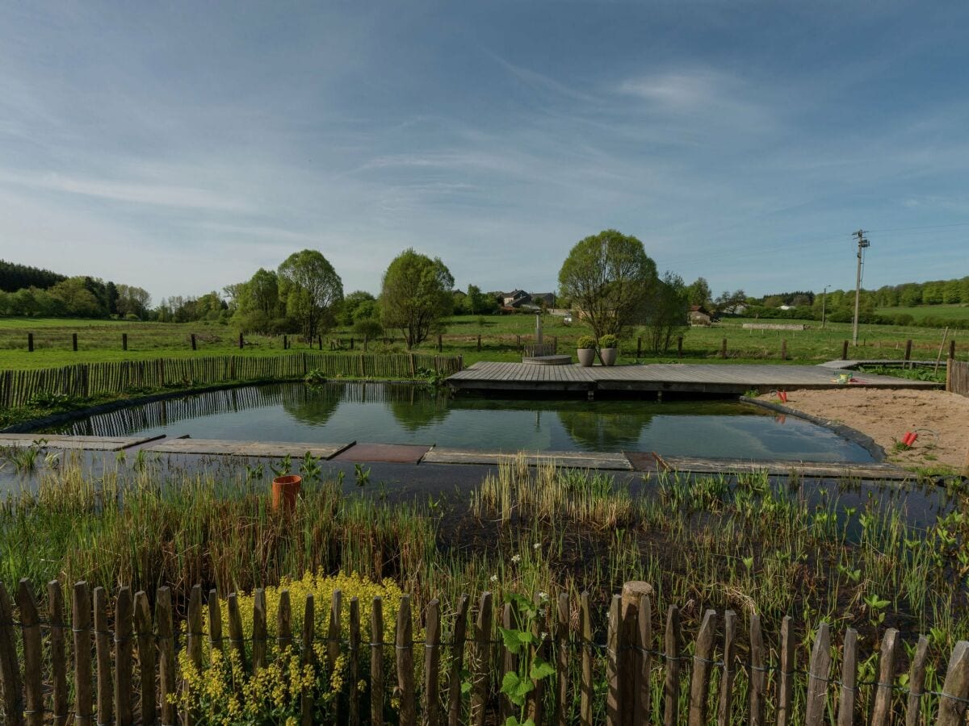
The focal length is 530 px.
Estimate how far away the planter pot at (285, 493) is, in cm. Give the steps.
Edges: (286, 474), (286, 511)
True span: about 29.2 cm
Apparent span = 511 - 474 = 37 px
Depth = focal length * true span / apparent span = 530 * 29.2 / 37 = 418.3 cm
